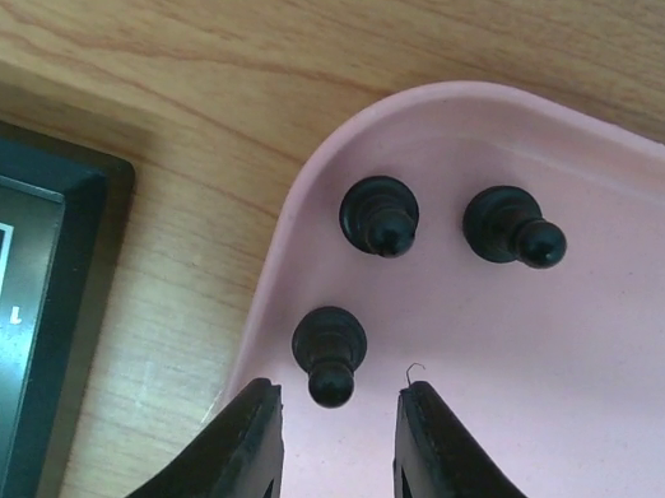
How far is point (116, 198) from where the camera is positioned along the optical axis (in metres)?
0.094

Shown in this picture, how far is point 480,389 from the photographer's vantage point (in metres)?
0.113

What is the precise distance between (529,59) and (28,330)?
109 mm

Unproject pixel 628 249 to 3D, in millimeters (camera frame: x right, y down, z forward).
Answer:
(63, 0, 105)

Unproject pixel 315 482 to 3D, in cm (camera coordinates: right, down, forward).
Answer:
(-0.4, 5.4, 11.8)

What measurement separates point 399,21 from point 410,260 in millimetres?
48

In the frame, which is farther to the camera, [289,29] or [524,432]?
[524,432]

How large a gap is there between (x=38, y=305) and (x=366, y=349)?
0.211 feet

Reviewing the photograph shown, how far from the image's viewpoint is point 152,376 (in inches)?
4.46

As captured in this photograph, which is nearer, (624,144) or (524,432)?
(624,144)

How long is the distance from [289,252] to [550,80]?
0.063m

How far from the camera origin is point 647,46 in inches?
3.83

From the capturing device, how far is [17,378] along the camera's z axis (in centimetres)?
9.5

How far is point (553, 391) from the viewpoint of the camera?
0.113 meters

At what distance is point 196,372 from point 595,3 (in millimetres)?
113

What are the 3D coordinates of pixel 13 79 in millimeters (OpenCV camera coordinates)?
(-62, -33, 96)

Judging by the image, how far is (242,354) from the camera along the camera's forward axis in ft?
0.320

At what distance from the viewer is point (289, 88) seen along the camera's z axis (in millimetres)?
98

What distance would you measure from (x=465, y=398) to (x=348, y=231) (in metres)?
0.048

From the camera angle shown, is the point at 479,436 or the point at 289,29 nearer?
the point at 289,29

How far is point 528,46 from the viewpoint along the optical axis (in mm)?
97
